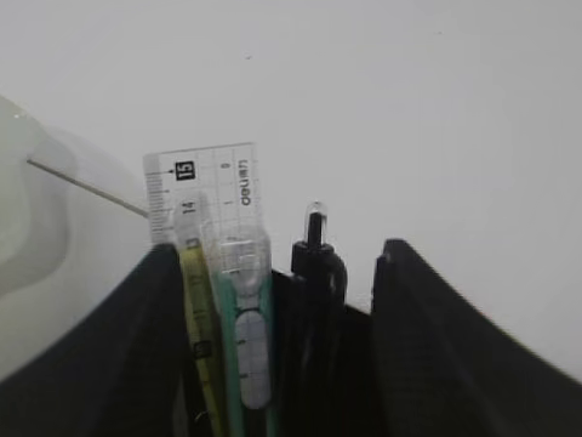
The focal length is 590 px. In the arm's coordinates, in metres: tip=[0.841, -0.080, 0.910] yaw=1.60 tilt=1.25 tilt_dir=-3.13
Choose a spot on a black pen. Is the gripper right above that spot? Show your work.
Black pen: at (317, 273)
Where the gripper would land: (262, 402)
Error right in the picture ≈ 0.015 m
Error up in the picture ≈ 0.023 m
Picture right, in the arm's axes = (cos(yaw), sin(yaw)) = (cos(1.60), sin(1.60)) = (-0.029, 1.000)
Picture up, in the arm's axes = (-sin(yaw), cos(yaw)) = (-1.000, -0.029)
Move = error right * picture right + error up * picture up = 0.015 * (-0.029, 1.000) + 0.023 * (-1.000, -0.029) = (-0.023, 0.014) m
Target = tip + move = (0.841, -0.080) + (-0.023, 0.014) = (0.818, -0.066) m
Length of the move = sqrt((-0.023)^2 + 0.014^2) = 0.027 m
Lined up (within 0.02 m)? 0.027 >= 0.02, so no
